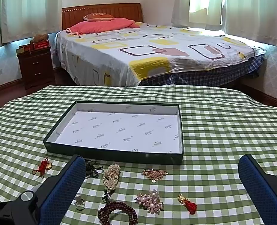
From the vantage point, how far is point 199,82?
3.512 ft

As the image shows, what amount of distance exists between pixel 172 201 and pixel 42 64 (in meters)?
2.335

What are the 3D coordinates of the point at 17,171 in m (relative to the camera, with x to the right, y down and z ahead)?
(-0.294, 0.142, 0.360)

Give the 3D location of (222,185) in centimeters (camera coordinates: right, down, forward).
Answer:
(16.2, 14.8, 31.8)

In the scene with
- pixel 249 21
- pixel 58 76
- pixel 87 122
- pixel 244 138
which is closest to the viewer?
pixel 244 138

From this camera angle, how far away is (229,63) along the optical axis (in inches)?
46.70

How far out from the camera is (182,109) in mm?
574

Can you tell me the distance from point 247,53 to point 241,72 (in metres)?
0.179

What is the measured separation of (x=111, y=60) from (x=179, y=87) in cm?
40.1

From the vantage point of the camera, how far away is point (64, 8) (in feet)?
7.216

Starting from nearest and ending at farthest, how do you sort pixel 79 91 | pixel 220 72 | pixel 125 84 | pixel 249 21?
pixel 79 91, pixel 125 84, pixel 220 72, pixel 249 21

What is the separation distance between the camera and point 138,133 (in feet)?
1.578

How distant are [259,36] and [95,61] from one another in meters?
1.454

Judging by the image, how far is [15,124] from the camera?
534mm

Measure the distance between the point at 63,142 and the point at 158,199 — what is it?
288 millimetres

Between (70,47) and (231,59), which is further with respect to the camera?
(70,47)

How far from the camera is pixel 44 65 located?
210.6cm

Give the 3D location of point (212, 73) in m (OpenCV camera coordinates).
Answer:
(0.472, -0.252, 1.108)

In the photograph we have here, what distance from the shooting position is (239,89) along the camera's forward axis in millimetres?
1828

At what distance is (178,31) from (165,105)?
170.2 cm

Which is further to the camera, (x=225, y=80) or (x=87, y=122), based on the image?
(x=225, y=80)

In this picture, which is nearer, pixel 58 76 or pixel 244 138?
pixel 244 138

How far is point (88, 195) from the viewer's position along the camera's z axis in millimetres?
322
